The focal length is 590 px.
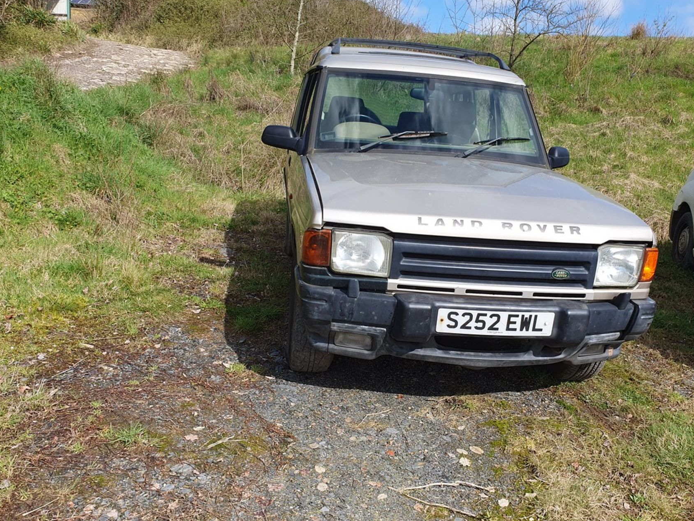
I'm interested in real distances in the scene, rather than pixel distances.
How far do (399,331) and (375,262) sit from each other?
352 mm

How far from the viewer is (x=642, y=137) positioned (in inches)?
466

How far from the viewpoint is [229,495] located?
2.48m

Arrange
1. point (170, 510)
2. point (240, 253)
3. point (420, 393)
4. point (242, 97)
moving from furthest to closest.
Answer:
point (242, 97)
point (240, 253)
point (420, 393)
point (170, 510)

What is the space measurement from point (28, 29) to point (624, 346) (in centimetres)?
1702

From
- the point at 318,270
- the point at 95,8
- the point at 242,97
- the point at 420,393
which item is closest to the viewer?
the point at 318,270

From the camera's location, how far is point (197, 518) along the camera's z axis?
232 cm

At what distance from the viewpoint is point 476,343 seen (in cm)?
313

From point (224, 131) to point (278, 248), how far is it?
4.94 m

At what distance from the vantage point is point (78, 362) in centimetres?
355

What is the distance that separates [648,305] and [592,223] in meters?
0.56

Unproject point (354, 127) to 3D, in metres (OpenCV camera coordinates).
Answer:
(0.05, -0.91, 4.05)

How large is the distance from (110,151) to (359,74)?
4.25m

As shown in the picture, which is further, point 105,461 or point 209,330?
point 209,330

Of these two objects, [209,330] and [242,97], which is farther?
[242,97]

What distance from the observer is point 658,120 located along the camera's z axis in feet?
41.9

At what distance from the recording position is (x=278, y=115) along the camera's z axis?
452 inches

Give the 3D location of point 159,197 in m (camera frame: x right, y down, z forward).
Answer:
(-2.25, -0.75, 7.09)

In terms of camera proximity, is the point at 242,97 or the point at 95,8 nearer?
the point at 242,97

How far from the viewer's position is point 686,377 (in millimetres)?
3957

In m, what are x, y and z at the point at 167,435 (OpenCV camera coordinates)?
(-0.87, 0.85, 2.87)

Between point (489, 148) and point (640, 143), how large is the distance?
29.8 feet

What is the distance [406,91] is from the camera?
4.17 metres
